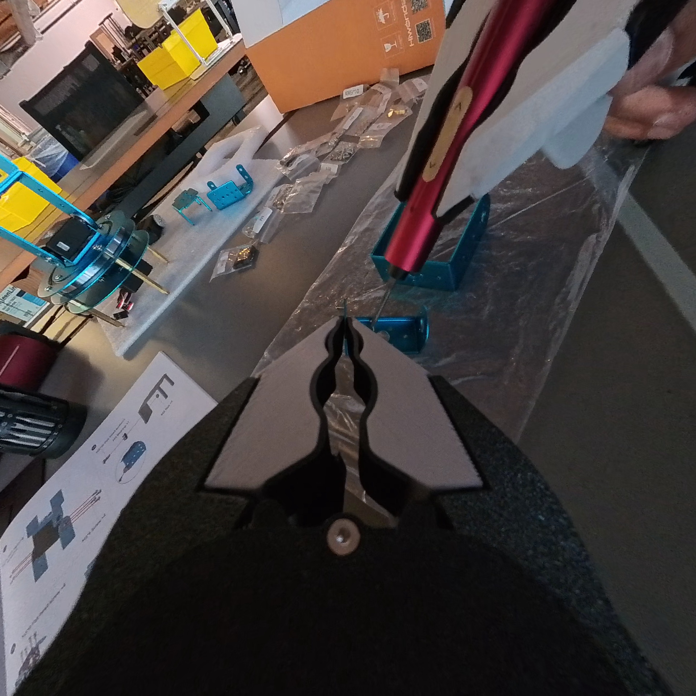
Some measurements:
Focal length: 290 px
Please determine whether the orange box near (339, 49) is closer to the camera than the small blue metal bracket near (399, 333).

No

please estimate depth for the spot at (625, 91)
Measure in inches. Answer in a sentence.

The distance from the camera to the spot at (625, 91) comes out to 4.0 inches.

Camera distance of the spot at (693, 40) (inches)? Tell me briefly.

The spot at (693, 40) sits 3.8 inches from the camera.

